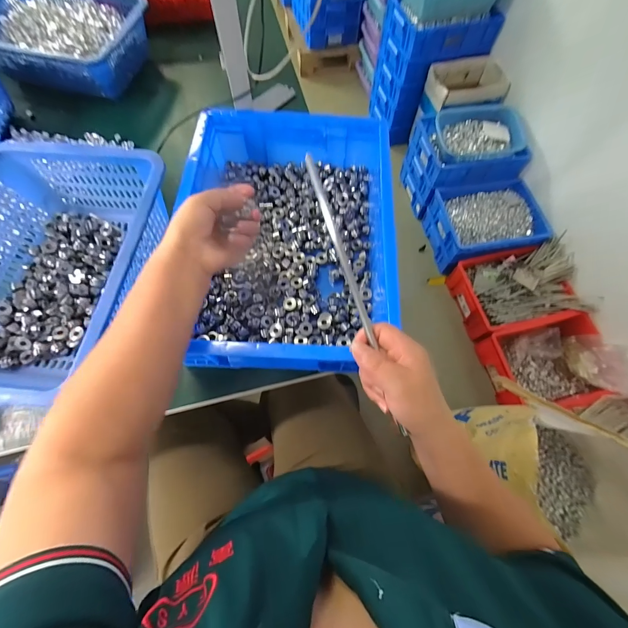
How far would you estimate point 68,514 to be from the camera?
9.15 inches

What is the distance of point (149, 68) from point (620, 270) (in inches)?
60.66

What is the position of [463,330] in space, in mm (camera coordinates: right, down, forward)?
(643, 71, 1322)

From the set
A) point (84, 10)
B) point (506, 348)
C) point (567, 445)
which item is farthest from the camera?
point (506, 348)

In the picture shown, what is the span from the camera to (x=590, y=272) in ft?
3.985

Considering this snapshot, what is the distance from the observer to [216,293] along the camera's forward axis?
1.566ft

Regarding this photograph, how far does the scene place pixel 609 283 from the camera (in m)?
1.134

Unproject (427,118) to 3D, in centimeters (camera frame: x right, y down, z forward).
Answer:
(51.9, -89.1, 139.8)

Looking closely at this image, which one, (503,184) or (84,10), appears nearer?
(84,10)

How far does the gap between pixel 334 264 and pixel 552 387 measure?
120.8 centimetres

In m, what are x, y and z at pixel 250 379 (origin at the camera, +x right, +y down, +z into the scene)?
(-0.094, 0.097, 0.465)

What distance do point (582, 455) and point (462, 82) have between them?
1.681 meters

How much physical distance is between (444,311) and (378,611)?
1302 millimetres

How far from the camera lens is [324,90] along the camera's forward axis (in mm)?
2211

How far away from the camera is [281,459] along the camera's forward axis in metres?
0.604

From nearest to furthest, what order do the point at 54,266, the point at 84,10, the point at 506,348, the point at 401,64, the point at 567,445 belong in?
the point at 54,266
the point at 84,10
the point at 567,445
the point at 506,348
the point at 401,64

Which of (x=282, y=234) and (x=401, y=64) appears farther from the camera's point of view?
(x=401, y=64)

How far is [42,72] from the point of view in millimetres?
642

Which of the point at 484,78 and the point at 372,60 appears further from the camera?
the point at 372,60

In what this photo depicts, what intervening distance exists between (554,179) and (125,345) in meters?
1.675

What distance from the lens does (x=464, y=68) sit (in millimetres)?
1477

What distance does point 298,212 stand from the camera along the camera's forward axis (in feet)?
1.751

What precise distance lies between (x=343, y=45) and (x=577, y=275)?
1.871 meters
